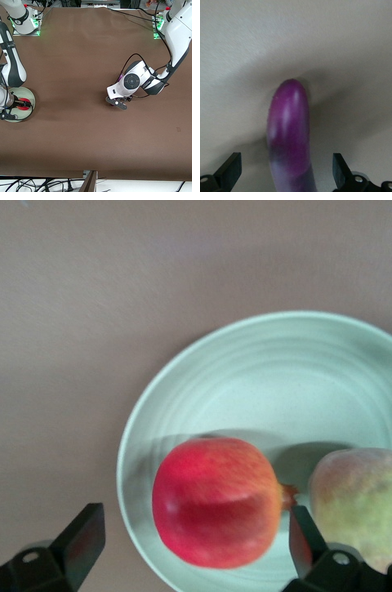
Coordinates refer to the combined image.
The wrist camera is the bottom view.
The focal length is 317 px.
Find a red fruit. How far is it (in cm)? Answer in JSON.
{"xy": [218, 502], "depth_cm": 16.2}
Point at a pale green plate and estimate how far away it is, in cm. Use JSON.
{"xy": [284, 376], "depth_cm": 21.5}
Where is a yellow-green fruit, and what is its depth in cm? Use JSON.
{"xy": [378, 507], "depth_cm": 15.1}
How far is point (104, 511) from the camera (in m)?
0.238
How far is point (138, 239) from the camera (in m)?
0.197
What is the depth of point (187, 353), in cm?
19.0
